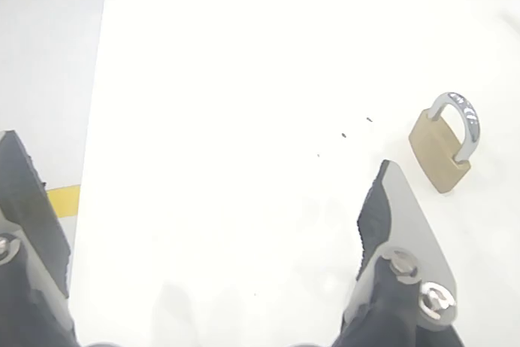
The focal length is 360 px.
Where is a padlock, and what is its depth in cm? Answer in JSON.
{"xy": [444, 150], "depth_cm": 21.1}
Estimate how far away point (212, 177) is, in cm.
26.6
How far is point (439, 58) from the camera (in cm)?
28.0
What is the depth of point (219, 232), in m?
0.24
